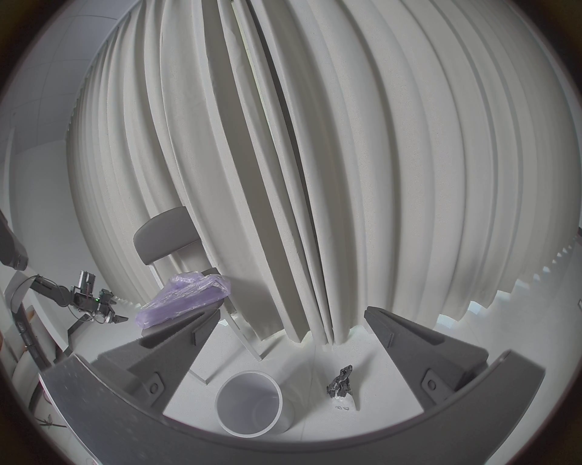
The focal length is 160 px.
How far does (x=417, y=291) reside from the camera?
0.51m

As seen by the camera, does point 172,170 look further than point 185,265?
No

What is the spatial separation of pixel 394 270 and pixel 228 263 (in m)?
0.65

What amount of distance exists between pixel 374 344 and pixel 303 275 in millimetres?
528

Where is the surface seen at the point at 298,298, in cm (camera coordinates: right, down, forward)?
(3.0, 28.4, 65.0)

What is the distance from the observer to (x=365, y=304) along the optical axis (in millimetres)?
607

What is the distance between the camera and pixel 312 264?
0.48 metres

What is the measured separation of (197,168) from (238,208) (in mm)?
212

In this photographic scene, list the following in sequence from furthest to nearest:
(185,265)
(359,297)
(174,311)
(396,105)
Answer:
(185,265), (359,297), (174,311), (396,105)

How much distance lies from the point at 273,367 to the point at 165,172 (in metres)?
1.14

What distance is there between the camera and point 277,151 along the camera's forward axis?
1.242 feet

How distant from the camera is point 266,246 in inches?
20.43

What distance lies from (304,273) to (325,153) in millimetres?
369

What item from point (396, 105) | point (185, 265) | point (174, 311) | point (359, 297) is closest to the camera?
point (396, 105)

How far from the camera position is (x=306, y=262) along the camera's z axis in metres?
0.50

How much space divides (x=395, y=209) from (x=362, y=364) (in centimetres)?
65.4

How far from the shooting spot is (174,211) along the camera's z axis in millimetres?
693

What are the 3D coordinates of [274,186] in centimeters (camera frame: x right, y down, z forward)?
(-4.5, -12.6, 41.0)

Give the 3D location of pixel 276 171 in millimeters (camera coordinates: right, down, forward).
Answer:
(-38, -163, 401)

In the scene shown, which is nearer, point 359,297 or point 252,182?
point 252,182

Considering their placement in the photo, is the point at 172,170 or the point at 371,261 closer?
the point at 371,261

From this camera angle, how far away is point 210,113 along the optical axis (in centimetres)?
42.3

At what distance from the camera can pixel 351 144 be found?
1.286ft
